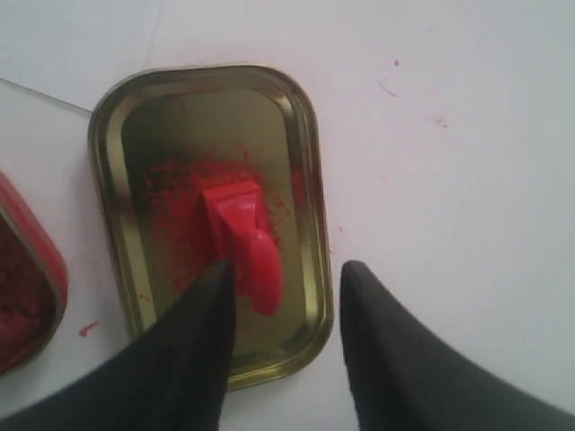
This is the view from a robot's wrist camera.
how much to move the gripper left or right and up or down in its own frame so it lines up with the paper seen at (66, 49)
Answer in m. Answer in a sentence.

The in-plane displacement from the gripper axis to the paper seen at (66, 49) amounts to 0.079 metres to the left and 0.065 metres up.

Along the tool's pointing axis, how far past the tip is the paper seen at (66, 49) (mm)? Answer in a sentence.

Along where the gripper points, the separation between its tips and the paper seen at (66, 49) is 72 millimetres.

